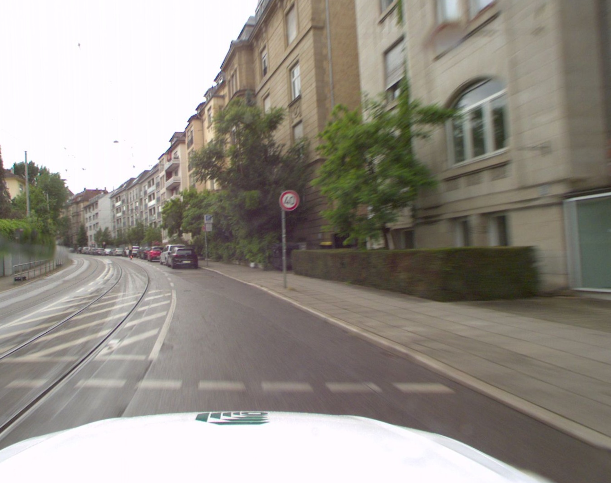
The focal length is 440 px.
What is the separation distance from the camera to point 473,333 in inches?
284

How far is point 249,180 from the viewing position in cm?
2603

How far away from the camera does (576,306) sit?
9.39 meters

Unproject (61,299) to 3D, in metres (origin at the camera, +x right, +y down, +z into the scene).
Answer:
(-8.63, 2.02, 14.23)

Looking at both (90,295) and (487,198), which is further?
(90,295)

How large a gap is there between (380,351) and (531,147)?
23.3 ft

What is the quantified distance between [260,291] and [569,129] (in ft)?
28.9

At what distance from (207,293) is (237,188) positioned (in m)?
10.6

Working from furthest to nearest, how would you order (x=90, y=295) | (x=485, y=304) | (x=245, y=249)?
(x=245, y=249) → (x=90, y=295) → (x=485, y=304)

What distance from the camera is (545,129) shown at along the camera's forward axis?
35.1ft

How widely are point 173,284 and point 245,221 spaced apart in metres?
6.40

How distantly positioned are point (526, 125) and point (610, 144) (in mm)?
1575

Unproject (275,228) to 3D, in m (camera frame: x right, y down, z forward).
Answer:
(-1.86, -0.71, 24.20)

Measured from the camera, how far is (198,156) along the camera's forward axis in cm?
2549

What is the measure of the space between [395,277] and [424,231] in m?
3.58

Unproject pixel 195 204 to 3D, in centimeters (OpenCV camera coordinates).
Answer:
(-1010, -324, 3833)

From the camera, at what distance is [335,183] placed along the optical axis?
16420 millimetres

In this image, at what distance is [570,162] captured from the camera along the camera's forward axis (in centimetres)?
1034

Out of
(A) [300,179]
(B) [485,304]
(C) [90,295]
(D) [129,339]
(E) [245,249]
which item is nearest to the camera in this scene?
(D) [129,339]

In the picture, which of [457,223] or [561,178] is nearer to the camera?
[561,178]

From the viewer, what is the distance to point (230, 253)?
3088cm

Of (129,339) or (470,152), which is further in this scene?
(470,152)

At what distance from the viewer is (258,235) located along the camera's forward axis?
24547 mm
